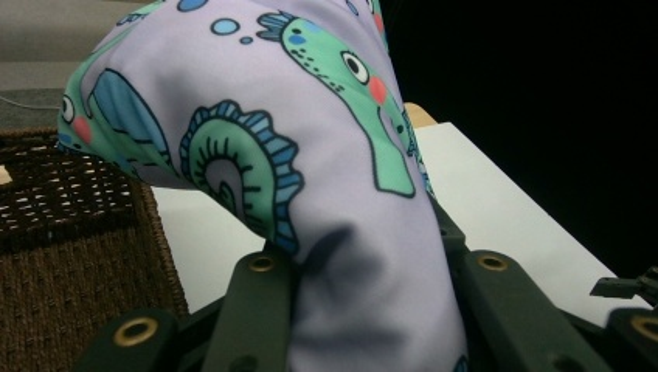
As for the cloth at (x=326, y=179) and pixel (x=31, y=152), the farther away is pixel (x=31, y=152).
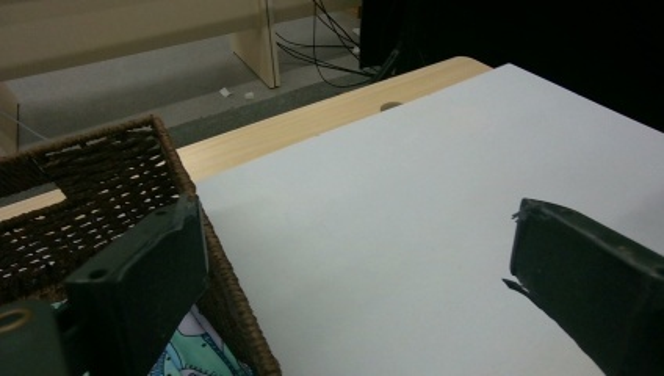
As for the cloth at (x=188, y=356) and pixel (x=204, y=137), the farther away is pixel (x=204, y=137).
